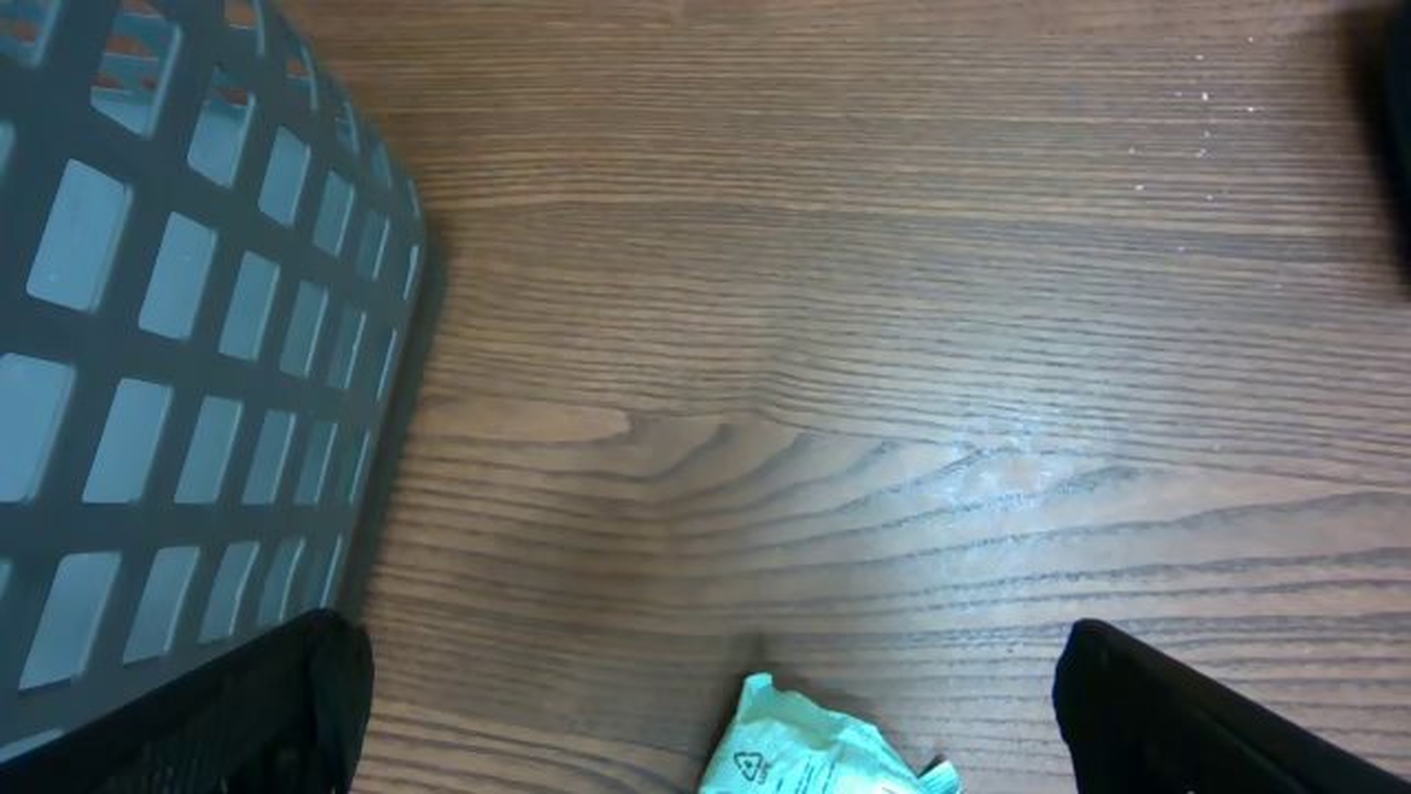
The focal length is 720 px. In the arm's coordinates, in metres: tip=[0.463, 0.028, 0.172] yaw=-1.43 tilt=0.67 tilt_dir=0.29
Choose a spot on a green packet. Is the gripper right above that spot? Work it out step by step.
Green packet: at (796, 748)
Going straight down, the gripper lands at: (760, 584)
Gap right in the picture ≈ 0.012 m
Gap up in the picture ≈ -0.050 m
Picture right, in the arm's axes = (cos(yaw), sin(yaw)) = (cos(-1.43), sin(-1.43)) = (0.140, -0.990)
Picture up, in the arm's axes = (-sin(yaw), cos(yaw)) = (0.990, 0.140)
Move = gap right × picture right + gap up × picture up = 0.012 × (0.140, -0.990) + (-0.050) × (0.990, 0.140) = (-0.048, -0.019) m
New position = tip + move = (0.463, 0.028) + (-0.048, -0.019) = (0.415, 0.009) m
Length of the move = √((-0.048)² + (-0.019)²) = 0.052 m
Lined up (within 0.02 m)? 0.052 ≥ 0.02, so no
